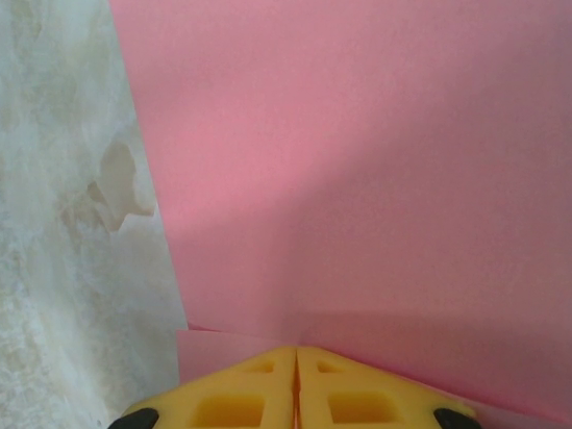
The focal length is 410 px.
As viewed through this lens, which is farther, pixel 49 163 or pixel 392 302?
pixel 49 163

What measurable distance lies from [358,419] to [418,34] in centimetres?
6.6

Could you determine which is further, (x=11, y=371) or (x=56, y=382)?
(x=11, y=371)

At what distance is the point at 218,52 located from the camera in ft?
0.31

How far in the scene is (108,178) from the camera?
0.14 metres

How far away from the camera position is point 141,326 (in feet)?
0.49

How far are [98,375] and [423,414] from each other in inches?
6.68

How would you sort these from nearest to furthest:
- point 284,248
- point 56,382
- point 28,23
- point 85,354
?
point 284,248
point 28,23
point 85,354
point 56,382

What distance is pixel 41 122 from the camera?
0.18 m

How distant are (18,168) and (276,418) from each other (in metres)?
0.21

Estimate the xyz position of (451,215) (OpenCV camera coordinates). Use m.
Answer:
(0.027, 0.000, 0.066)

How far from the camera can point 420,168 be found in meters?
0.07

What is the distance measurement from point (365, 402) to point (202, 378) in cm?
2.9

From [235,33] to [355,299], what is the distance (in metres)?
0.06

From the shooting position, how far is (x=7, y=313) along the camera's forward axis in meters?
0.28

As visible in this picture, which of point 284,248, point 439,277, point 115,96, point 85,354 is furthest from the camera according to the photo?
point 85,354

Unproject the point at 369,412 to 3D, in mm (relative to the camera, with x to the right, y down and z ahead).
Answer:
(15, 35, 71)

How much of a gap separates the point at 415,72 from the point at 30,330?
0.899ft

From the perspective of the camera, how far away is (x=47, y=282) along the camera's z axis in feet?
0.69

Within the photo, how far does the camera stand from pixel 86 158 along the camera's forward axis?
0.15 metres

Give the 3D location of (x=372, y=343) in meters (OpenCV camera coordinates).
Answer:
(0.017, 0.026, 0.081)

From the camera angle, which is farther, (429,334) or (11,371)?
(11,371)

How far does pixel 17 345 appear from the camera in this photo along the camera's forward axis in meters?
0.28
